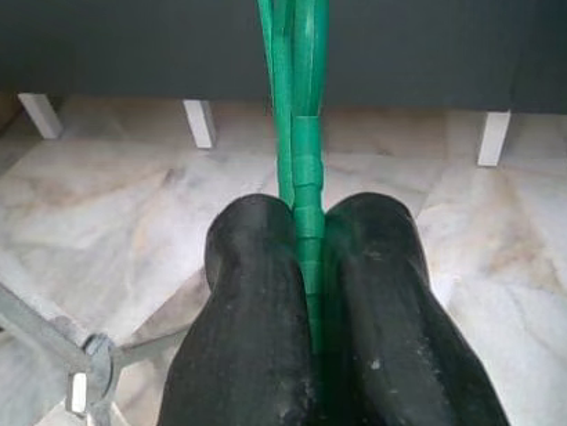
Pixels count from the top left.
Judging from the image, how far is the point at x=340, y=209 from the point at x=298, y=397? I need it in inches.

Roughly 1.5 inches in a straight line.

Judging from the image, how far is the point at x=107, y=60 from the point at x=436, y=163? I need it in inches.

Roughly 24.8 inches in a straight line.

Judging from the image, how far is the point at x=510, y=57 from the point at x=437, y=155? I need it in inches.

Roughly 12.3 inches in a straight line.

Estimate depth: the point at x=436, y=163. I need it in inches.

The point at x=436, y=163 sits about 42.0 inches away.

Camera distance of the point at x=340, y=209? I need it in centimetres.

Depth: 9.3 centimetres.

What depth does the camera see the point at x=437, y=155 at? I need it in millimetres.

Approximately 1077 millimetres.

